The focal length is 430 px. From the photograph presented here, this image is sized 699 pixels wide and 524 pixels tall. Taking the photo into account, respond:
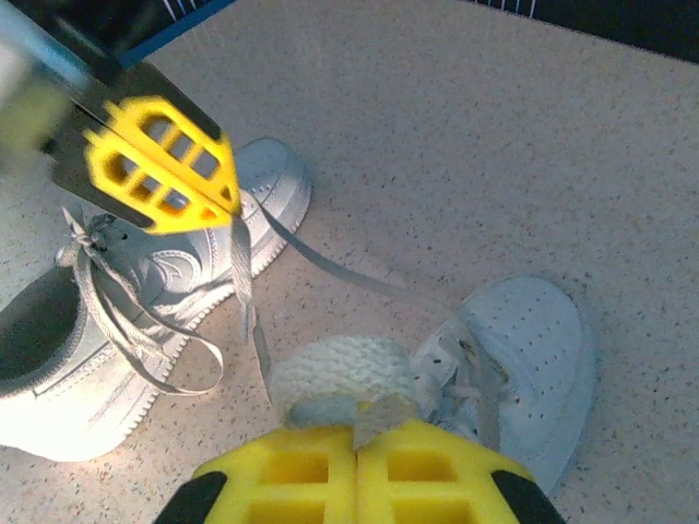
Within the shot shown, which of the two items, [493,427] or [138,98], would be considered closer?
[138,98]

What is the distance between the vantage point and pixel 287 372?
0.231 feet

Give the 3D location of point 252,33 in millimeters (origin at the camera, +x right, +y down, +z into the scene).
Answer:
(-129, -307, 559)

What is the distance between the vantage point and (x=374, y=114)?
424 mm

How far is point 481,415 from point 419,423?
0.409ft

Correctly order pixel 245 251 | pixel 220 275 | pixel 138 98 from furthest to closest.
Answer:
pixel 220 275
pixel 245 251
pixel 138 98

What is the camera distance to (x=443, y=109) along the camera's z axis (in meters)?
0.410

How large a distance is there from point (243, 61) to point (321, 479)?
551 millimetres

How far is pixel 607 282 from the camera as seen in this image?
28.6 centimetres

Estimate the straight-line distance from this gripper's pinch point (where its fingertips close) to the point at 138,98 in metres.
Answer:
0.130

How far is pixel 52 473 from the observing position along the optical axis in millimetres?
282

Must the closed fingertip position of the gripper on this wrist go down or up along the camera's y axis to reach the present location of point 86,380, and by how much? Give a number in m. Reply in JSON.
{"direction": "down", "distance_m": 0.030}

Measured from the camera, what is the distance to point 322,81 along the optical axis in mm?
470

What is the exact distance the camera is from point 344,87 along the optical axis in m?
0.457

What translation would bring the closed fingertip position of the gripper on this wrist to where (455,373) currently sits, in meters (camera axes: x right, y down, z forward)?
(0.047, 0.015, 0.102)

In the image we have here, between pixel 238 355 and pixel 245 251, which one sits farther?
pixel 238 355

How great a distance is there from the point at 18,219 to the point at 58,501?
0.301 metres

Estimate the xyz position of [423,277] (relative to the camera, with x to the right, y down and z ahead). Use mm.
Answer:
(53, 8, 314)

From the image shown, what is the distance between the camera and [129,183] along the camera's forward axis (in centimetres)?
15.6

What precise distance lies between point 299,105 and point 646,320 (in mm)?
368

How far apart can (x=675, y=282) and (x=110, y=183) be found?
327 mm

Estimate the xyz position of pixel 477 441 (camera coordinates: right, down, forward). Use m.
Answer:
(0.055, 0.076, 0.185)

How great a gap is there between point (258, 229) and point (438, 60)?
286 millimetres

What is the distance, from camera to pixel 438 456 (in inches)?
2.78

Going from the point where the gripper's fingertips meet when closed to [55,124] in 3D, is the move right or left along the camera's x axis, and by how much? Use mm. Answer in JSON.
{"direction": "left", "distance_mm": 98}

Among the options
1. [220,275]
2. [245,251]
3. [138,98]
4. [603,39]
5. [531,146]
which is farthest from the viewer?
[603,39]

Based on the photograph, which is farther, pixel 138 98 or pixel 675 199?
pixel 675 199
